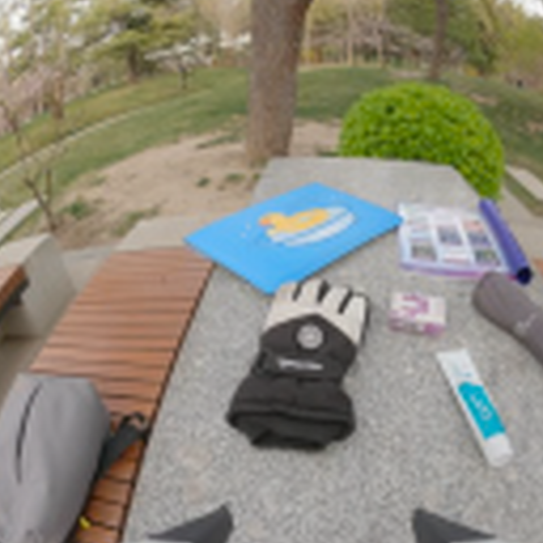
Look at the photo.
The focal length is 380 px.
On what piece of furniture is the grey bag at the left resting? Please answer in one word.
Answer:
Bench
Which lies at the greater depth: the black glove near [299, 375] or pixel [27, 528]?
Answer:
pixel [27, 528]
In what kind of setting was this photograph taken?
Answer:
Outdoors, in a park-like area
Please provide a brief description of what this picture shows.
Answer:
A glove, a blue item with a duck picture, a tube, a small pink box and other items lie on a grey stone table outdoors, with a grey bag on a wooden bench beside it.
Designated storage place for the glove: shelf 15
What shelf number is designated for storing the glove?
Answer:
Shelf 15
